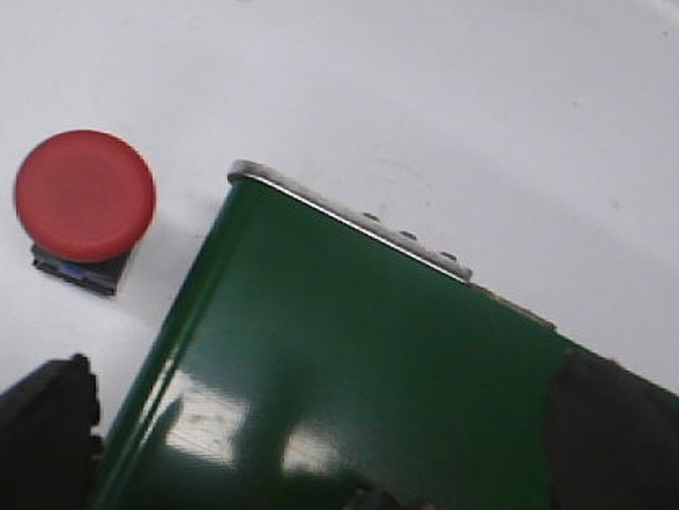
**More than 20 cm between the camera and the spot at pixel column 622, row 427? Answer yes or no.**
No.

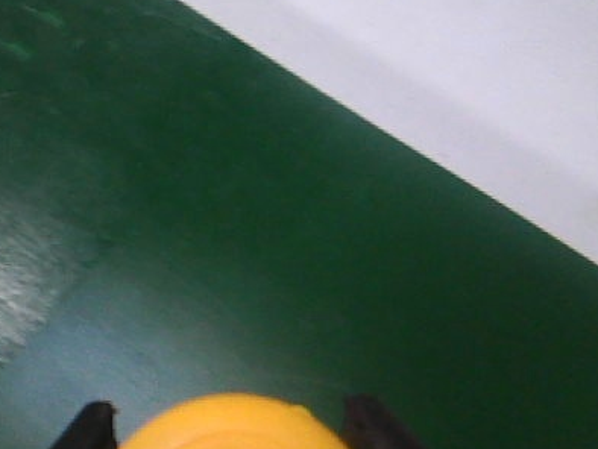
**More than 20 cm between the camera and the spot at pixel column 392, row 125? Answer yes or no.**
Yes.

